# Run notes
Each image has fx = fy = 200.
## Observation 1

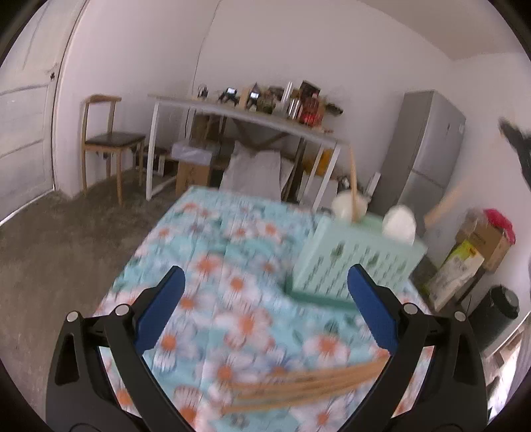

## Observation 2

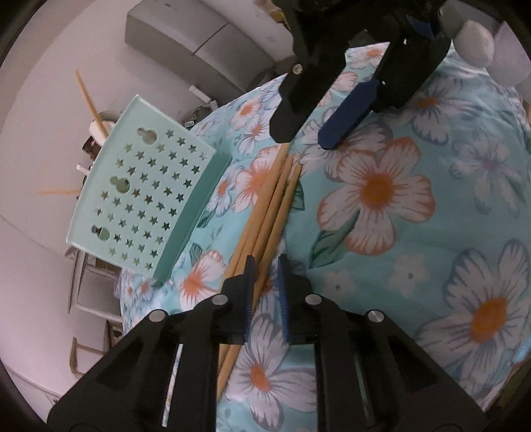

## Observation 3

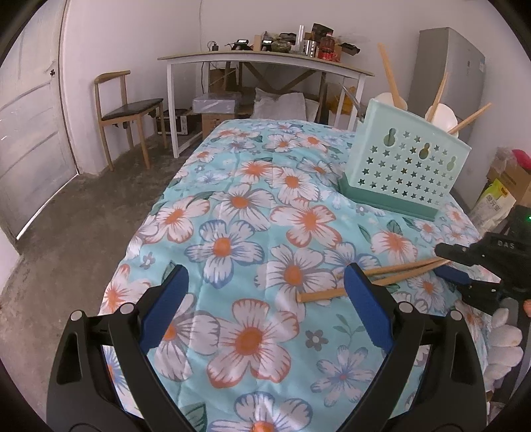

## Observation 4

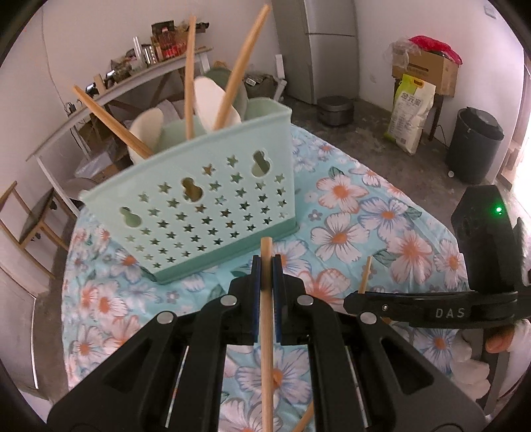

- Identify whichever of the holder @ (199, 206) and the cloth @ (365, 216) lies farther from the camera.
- Looks like the cloth.
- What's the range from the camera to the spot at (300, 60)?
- The camera is 59.5 inches from the spot at (300, 60).
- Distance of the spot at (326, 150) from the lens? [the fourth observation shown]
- I'd say 13.3 inches.
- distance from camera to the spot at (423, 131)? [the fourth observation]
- 49.7 inches.
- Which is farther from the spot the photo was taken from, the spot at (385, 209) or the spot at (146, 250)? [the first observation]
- That would be the spot at (385, 209).
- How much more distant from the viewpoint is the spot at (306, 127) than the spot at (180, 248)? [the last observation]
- The gap is 51.1 inches.
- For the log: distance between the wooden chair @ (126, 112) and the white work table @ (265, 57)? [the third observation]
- They're about 35.3 inches apart.
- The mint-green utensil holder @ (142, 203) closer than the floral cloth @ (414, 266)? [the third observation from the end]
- no
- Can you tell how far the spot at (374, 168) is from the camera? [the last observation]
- About 41.9 inches from the camera.
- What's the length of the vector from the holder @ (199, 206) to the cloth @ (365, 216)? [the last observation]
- Close to 7.3 inches.
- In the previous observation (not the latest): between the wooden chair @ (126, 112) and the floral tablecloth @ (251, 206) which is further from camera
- I'd go with the wooden chair.
